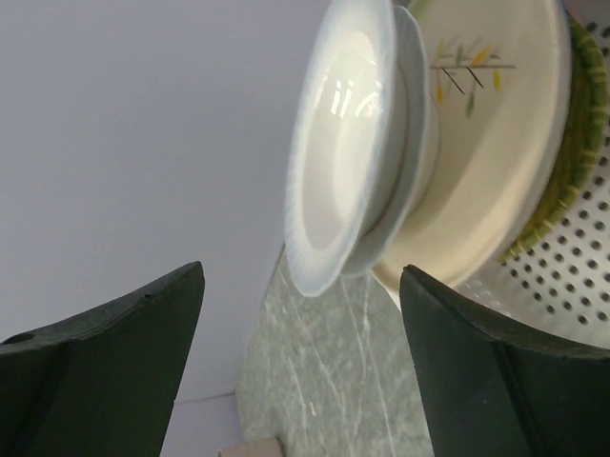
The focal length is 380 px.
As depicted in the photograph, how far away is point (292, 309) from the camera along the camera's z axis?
0.70 meters

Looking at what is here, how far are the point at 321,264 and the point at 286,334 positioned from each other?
513 mm

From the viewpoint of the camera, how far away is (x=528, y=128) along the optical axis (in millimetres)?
167

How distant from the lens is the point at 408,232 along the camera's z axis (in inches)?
9.82

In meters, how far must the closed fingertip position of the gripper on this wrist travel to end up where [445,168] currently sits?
0.12

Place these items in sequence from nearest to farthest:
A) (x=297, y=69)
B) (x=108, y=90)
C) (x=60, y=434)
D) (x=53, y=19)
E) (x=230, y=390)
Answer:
(x=60, y=434) < (x=53, y=19) < (x=108, y=90) < (x=297, y=69) < (x=230, y=390)

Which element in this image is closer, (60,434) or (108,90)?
(60,434)

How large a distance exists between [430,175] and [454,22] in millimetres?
95

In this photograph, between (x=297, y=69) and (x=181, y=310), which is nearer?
(x=181, y=310)

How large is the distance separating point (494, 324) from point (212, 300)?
2.588 feet

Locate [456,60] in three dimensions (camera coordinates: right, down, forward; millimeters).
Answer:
(86, -100, 223)

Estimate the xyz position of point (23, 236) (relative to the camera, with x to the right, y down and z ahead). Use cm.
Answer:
(-44.0, 1.5, 56.3)

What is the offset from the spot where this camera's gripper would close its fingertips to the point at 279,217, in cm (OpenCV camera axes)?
(-5.7, -3.6, 56.9)

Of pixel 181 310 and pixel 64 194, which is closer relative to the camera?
pixel 181 310

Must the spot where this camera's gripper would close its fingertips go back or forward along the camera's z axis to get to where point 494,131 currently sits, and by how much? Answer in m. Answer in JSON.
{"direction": "forward", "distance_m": 0.038}

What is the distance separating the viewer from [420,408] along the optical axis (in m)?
0.38

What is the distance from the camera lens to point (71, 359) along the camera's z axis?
7.1 centimetres

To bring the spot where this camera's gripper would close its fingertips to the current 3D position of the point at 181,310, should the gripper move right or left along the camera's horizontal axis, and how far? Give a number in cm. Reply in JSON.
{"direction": "left", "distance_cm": 3.9}

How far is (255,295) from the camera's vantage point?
0.86m

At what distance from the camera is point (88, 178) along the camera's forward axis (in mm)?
537

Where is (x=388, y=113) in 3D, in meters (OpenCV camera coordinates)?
(0.036, -0.054, 0.178)

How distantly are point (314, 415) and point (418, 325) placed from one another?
55.3 cm

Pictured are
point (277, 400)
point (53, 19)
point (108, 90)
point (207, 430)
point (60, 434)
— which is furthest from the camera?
point (207, 430)

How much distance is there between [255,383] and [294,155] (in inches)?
28.47

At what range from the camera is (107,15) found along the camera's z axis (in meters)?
0.41

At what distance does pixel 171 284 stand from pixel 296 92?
0.48m

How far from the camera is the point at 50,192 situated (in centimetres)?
53.1
